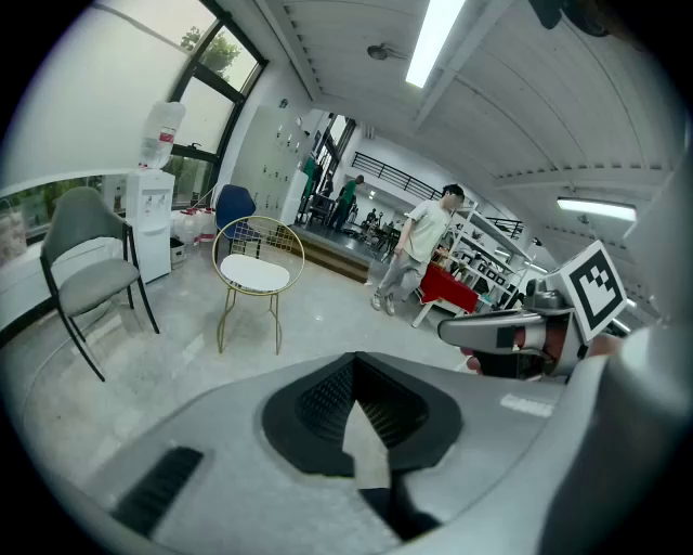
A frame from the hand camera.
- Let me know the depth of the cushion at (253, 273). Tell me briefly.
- Seen from the camera, the cushion at (253, 273) lies at a depth of 0.86 m.
